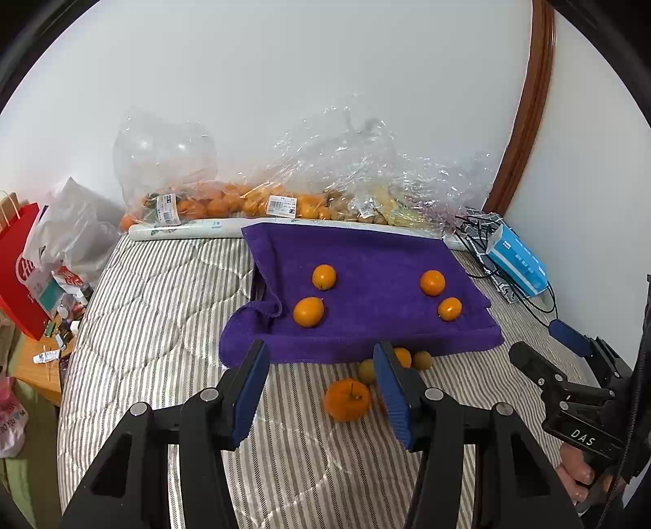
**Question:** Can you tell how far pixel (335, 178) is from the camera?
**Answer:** The depth is 45 cm.

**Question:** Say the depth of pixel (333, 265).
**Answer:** 38 cm from the camera.

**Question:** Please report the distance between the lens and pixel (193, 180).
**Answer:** Its depth is about 38 cm.

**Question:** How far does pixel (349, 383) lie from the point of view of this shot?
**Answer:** Somewhere near 22 cm.

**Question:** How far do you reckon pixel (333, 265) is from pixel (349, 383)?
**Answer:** The distance is about 20 cm.

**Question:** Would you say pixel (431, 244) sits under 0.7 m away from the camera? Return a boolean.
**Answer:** true

